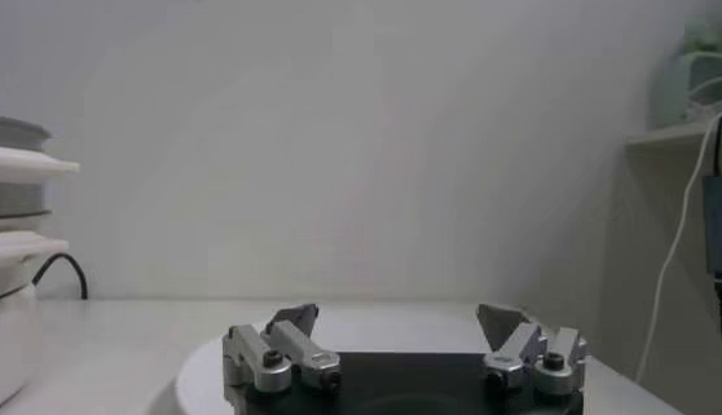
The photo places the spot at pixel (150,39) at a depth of 65 cm.
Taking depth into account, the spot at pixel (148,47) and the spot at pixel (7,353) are 48 cm apart.
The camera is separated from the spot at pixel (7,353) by 33 cm.
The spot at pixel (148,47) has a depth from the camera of 65 cm.
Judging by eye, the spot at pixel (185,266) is 67 cm from the camera.
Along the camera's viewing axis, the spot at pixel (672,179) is 74 cm out.
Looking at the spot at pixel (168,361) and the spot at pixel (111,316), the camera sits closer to the spot at pixel (168,361).
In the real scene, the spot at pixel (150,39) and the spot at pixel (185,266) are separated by 35 cm, point to point.
